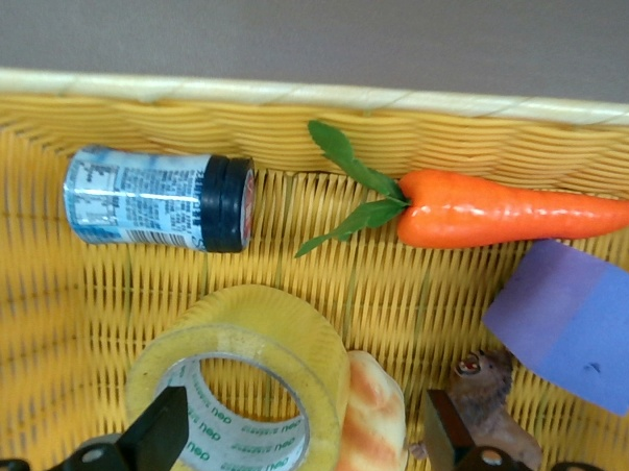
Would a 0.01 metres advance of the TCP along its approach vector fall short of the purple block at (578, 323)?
Yes
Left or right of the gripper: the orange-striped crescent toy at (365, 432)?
Right
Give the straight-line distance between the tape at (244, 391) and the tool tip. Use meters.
0.116 metres
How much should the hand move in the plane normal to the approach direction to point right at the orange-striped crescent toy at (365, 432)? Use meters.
0.028 metres to the right, 0.053 metres down
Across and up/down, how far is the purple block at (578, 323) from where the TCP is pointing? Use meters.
0.123 metres to the right, 0.024 metres up
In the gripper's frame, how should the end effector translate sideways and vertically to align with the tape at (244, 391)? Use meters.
0.048 metres to the left, 0.043 metres down
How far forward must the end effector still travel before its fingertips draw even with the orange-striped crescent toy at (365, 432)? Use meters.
0.064 metres
